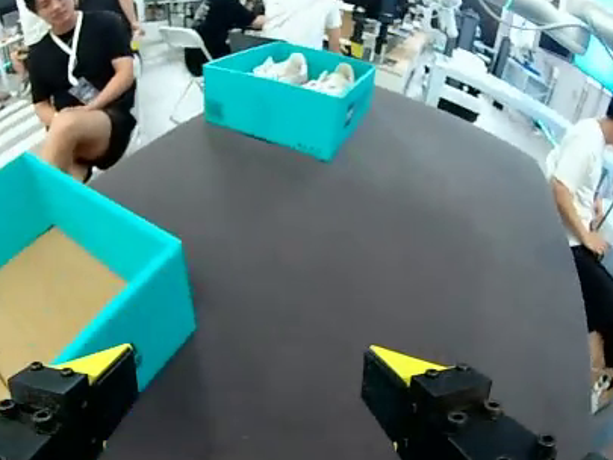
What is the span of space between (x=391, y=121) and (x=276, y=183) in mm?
472

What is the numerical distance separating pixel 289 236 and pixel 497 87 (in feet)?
6.899

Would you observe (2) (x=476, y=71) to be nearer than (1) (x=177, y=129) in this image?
No

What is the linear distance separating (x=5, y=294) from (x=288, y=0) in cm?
184.6

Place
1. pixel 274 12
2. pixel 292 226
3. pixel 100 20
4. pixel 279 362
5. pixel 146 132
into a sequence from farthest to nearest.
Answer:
1. pixel 146 132
2. pixel 274 12
3. pixel 100 20
4. pixel 292 226
5. pixel 279 362

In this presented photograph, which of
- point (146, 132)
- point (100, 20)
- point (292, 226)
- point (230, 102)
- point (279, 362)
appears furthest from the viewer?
point (146, 132)

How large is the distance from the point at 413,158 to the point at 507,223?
267mm

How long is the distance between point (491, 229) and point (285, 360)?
492mm

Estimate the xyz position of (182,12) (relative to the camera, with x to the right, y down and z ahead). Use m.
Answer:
(-1.955, -3.775, 4.282)

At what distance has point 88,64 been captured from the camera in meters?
0.907

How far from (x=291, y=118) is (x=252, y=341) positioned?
42.1 cm

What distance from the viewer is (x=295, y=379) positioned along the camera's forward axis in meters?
0.316

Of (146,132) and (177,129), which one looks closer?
(177,129)

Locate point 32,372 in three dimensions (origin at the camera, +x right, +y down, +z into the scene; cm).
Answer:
(-7.2, 4.0, 5.6)

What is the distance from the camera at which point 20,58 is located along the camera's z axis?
2323mm

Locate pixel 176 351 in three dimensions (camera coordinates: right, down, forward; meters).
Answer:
(-0.136, 0.133, 0.307)

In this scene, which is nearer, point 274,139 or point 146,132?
point 274,139

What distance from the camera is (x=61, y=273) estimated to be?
32.7cm

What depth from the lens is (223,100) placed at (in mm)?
619

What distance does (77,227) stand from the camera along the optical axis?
32.8 centimetres

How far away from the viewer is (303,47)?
825mm

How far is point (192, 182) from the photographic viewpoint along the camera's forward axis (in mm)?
514

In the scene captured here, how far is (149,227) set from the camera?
0.245m
